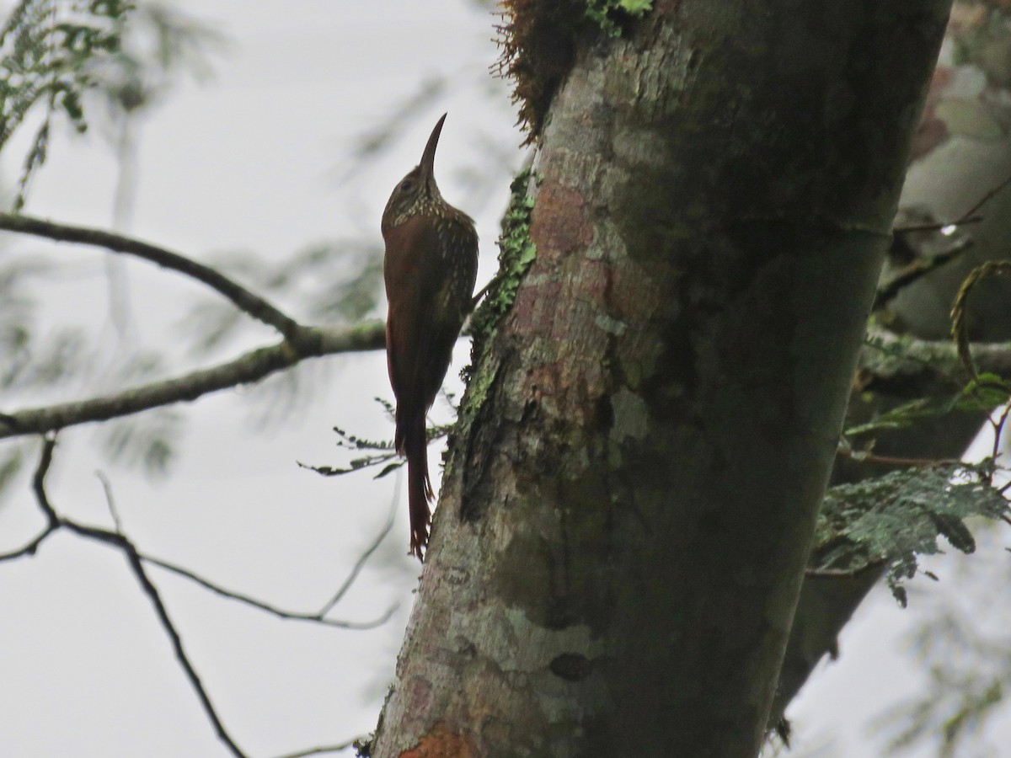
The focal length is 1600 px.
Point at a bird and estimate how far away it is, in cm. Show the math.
Location: (424, 313)
Edges: (411, 552), (445, 113)
Span in pixels = sqrt((445 - 411)^2 + (552 - 113)^2) = 440 px
Real span: about 24.0 cm
Distance = focal length * real span / span in pixels = 1600 * 24.0 / 440 = 87.3 cm
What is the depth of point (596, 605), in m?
0.574
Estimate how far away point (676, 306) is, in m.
0.584
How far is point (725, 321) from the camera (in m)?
0.580
